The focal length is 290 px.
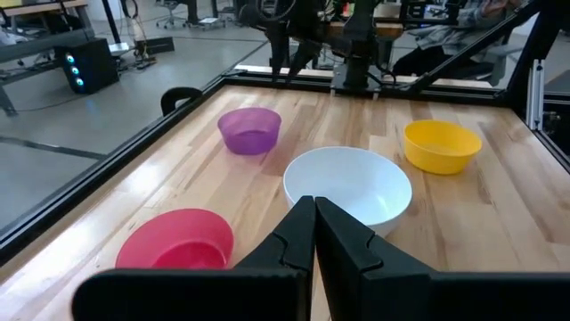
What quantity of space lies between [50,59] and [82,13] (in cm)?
73.1

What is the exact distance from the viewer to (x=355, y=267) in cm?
6.1

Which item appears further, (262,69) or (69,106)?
(69,106)

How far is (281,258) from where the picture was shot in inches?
2.44

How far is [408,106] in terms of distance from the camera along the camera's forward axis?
70.6 cm

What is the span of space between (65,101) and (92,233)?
3.73 m

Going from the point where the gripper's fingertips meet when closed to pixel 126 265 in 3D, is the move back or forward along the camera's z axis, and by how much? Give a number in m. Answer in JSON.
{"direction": "forward", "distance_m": 0.200}

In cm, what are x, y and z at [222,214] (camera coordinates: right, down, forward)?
(-9.4, 7.4, 42.0)

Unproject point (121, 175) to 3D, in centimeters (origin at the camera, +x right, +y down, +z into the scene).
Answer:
(-29.2, 2.1, 50.5)

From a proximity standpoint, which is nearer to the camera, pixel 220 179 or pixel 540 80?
pixel 220 179

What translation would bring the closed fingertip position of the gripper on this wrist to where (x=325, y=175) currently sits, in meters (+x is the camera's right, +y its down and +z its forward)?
(0.049, -0.001, 0.339)

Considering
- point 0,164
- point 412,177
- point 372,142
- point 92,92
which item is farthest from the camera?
point 92,92

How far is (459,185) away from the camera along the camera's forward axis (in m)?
0.46

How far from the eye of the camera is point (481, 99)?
695mm

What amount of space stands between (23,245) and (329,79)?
0.73m

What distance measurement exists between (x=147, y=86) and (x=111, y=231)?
11.885 ft

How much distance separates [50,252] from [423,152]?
21.74 inches

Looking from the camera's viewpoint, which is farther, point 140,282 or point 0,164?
point 0,164

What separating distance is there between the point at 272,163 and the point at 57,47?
3.84 metres

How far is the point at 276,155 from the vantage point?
21.40 inches

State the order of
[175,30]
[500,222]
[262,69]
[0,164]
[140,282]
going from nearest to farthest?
[140,282]
[500,222]
[262,69]
[0,164]
[175,30]

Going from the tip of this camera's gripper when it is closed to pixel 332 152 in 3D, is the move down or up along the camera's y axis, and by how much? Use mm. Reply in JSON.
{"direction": "up", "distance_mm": 36}

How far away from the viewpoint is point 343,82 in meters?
0.78

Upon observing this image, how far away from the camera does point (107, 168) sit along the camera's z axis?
49.9cm

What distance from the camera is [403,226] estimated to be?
0.39m

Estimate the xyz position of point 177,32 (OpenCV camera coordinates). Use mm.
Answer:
(-1975, -2358, 5171)

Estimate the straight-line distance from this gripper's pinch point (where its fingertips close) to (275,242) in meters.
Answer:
0.04
